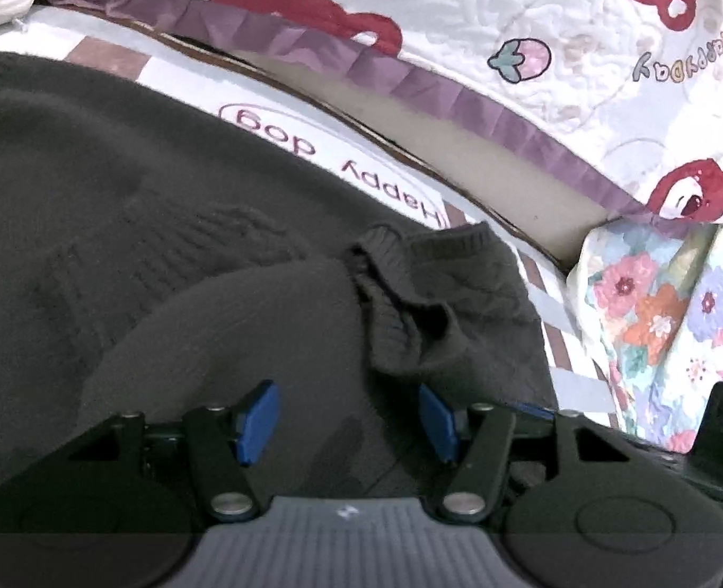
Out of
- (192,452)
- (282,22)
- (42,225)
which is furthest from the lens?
(282,22)

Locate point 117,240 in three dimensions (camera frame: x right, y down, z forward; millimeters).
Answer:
(-114, -25, 158)

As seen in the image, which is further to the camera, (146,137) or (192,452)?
(146,137)

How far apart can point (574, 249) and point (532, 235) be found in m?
0.120

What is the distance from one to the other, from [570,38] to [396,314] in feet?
1.334

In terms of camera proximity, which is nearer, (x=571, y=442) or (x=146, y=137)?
(x=571, y=442)

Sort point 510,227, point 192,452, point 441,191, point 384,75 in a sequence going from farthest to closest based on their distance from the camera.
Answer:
point 510,227 > point 441,191 > point 384,75 > point 192,452

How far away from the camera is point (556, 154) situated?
18.38 inches

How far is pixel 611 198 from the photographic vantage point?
52.5 cm

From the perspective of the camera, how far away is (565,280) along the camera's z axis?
71.3 cm

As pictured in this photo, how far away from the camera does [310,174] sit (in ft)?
0.910

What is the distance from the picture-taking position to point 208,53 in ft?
1.038

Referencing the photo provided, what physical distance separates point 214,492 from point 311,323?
4.51 inches

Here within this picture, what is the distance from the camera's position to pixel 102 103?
0.184 metres

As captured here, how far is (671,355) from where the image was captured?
636mm

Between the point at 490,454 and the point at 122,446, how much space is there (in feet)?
0.262

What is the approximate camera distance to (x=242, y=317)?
15.2cm

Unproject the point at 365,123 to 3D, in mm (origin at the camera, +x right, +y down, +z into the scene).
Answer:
(6, -199, 433)

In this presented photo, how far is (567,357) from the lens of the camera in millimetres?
532

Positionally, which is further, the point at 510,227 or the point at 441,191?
the point at 510,227

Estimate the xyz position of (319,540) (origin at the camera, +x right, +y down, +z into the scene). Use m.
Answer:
(-0.006, 0.036, 0.050)

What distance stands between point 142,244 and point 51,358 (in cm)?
7.0

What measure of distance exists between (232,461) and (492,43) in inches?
17.64
